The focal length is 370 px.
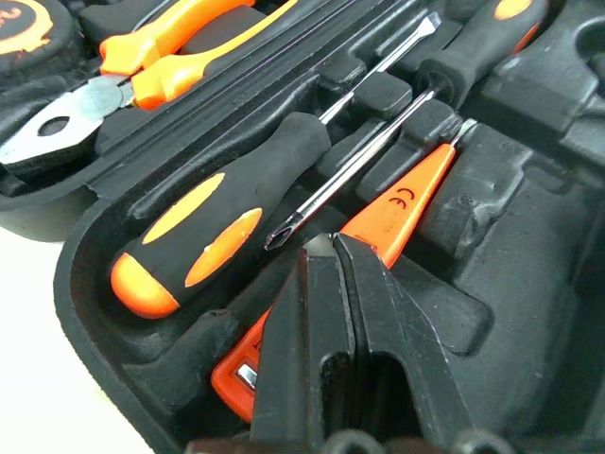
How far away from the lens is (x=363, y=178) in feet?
0.39

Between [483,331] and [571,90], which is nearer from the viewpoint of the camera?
[483,331]

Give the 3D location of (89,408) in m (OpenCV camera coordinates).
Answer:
(-0.056, 0.048, 0.098)

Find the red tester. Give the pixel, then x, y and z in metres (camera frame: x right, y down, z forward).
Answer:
[378,221], at (0.021, -0.002, 0.104)

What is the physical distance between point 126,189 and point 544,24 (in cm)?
17.7

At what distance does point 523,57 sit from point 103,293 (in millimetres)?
168

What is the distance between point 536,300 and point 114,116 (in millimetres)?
145

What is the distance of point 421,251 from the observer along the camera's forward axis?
0.377 feet

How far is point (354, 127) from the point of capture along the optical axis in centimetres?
13.6

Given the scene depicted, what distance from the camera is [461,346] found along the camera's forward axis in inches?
4.21

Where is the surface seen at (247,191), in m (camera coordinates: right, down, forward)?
(-0.016, -0.011, 0.107)

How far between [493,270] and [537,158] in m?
0.05

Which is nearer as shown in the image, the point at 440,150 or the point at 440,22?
the point at 440,150

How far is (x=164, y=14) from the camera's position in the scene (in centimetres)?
14.1

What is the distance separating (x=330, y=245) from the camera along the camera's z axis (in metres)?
0.09

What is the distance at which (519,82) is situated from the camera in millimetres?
137

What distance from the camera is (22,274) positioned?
0.379 ft
